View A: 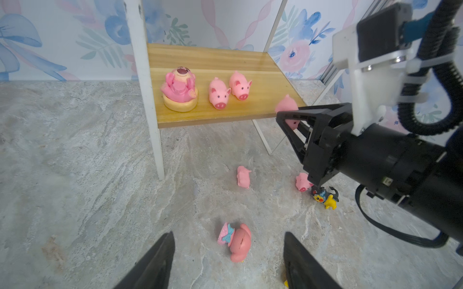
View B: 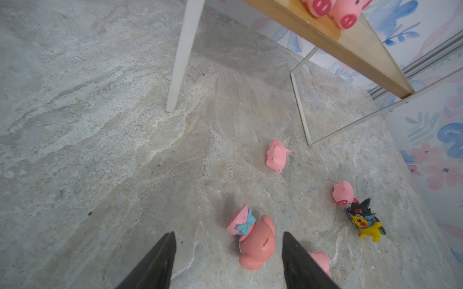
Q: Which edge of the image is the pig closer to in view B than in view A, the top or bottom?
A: bottom
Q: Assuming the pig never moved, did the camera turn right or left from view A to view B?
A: left
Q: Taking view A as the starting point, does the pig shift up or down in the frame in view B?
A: down
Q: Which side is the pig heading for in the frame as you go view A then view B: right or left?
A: right
